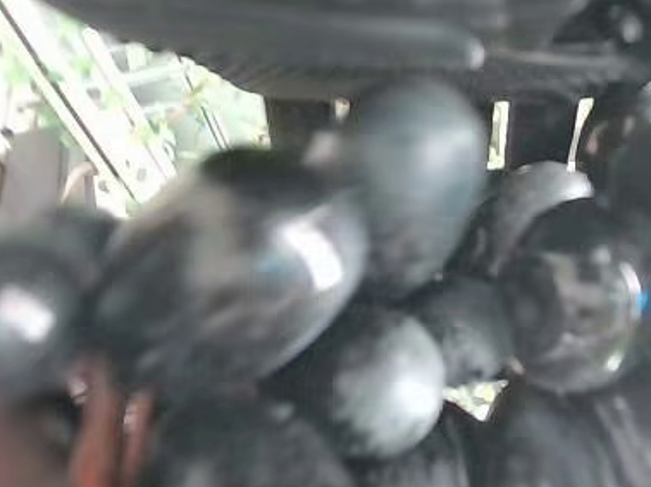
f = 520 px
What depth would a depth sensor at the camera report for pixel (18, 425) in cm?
Close to 7.0 centimeters.
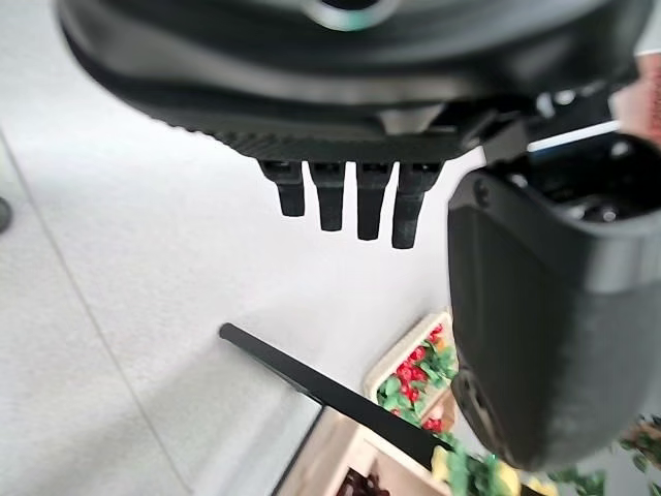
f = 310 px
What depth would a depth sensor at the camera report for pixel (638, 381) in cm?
Close to 7.0 centimeters.
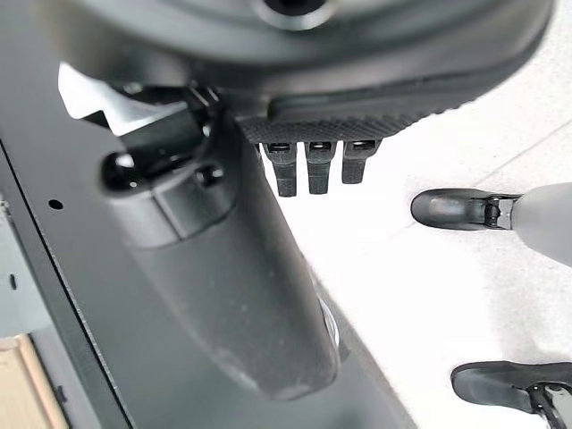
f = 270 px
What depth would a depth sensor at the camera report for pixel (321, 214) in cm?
Close to 52.6 centimeters.
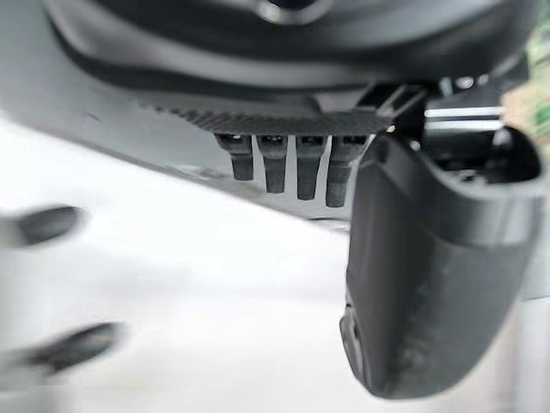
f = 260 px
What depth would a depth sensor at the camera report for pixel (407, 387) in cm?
Close to 7.7 centimeters.
